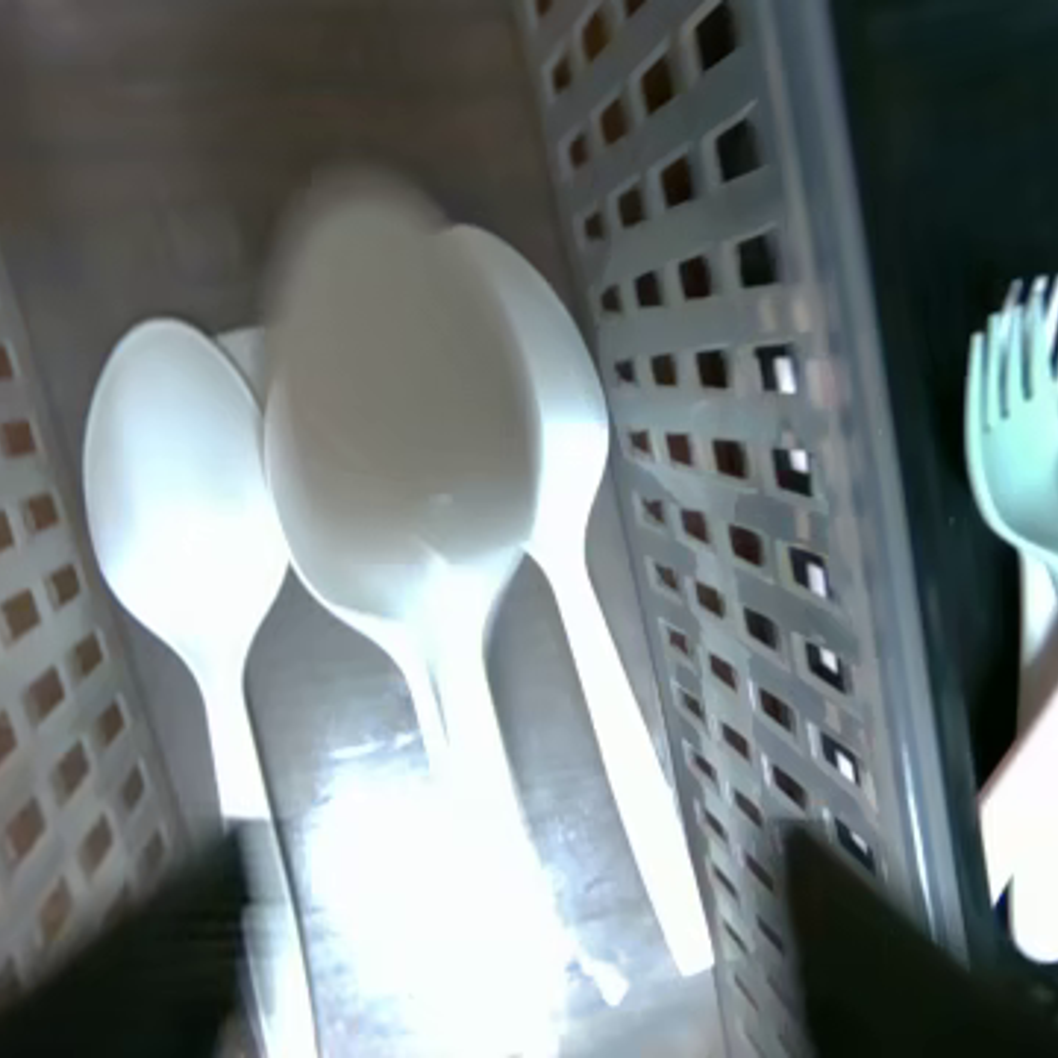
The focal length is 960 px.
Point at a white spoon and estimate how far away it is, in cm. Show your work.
Location: (568, 395)
Edge pixels: (504, 242), (699, 972)
Size in the image = √((699 - 504)² + (972 - 242)²) = 756 px
Real size ≈ 17.0 cm
Depth = focal length · real size / size in the image = 960 · 17.0 / 756 = 21.6 cm
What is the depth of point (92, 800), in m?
0.161
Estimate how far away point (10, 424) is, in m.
0.166
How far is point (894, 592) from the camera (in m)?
0.114
